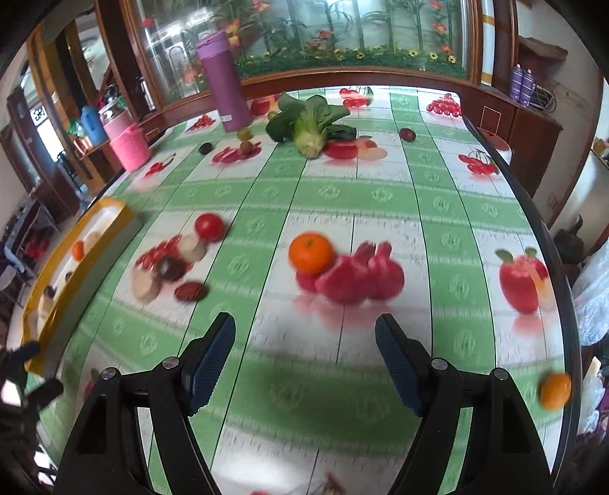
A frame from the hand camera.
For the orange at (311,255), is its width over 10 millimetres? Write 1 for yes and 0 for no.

1

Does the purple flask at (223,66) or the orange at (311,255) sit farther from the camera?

purple flask

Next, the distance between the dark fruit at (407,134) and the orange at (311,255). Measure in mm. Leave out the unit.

266

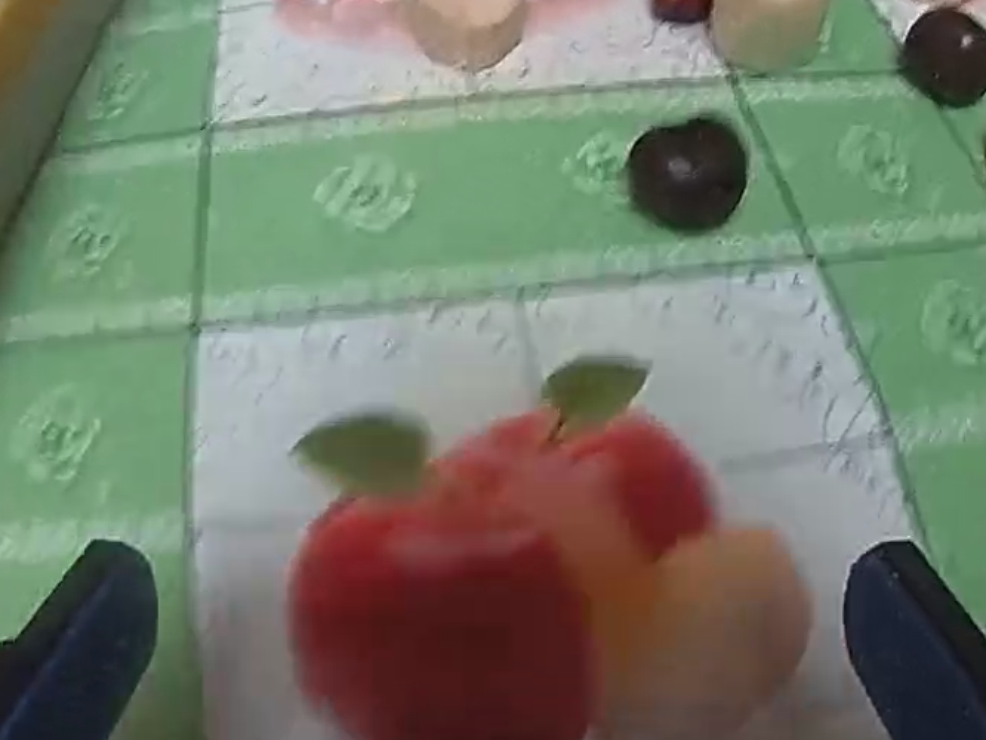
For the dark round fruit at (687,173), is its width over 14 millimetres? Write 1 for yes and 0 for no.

1

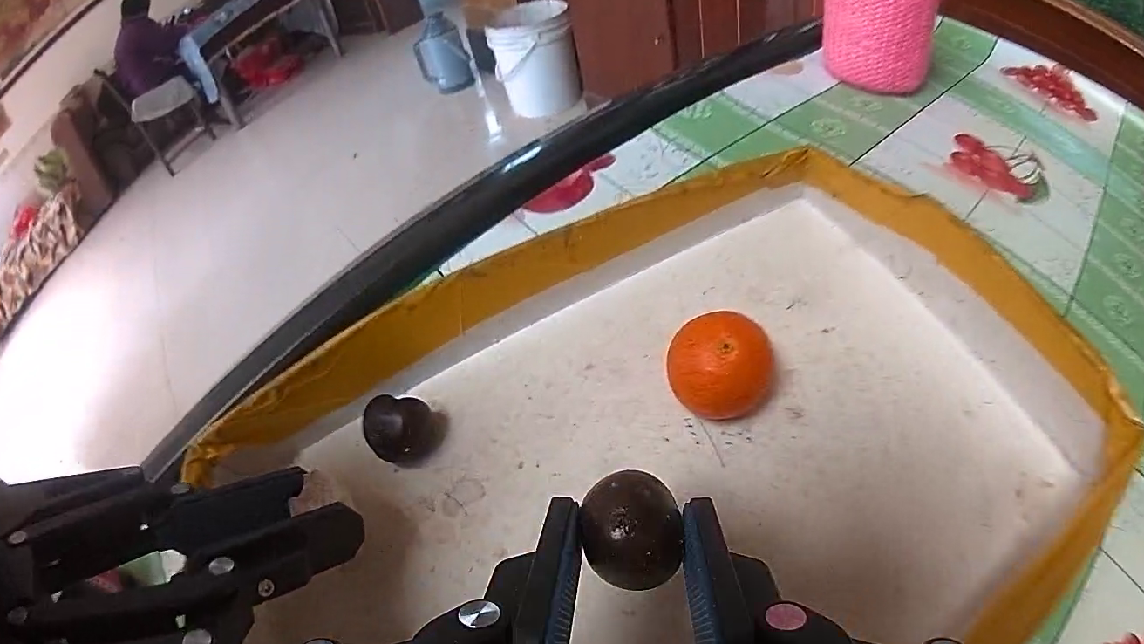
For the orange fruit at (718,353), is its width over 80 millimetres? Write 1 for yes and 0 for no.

0

